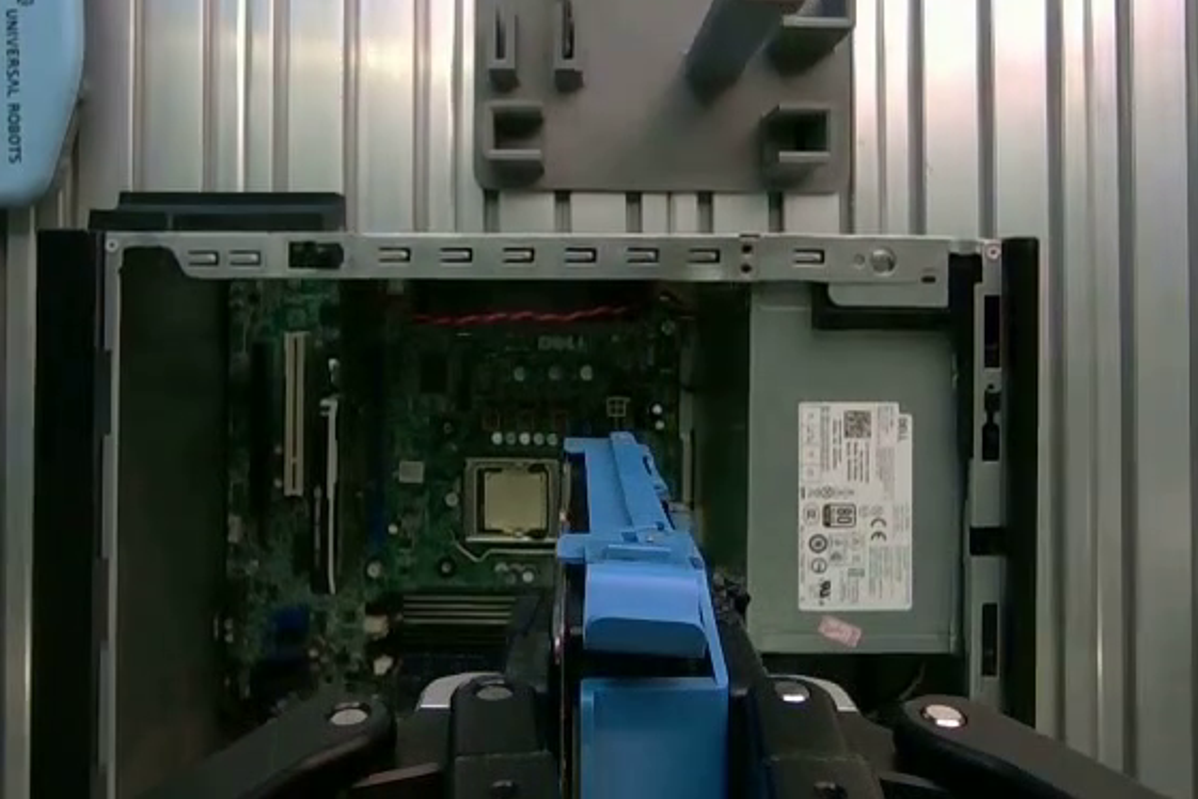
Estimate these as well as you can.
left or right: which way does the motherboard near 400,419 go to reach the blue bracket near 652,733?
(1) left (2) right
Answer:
2
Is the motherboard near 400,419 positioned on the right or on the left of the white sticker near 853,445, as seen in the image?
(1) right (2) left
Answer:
2
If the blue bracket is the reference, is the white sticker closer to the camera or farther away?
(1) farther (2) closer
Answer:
1
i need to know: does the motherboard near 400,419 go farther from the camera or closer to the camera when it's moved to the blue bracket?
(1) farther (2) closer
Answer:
2
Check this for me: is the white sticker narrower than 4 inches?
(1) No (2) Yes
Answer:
2
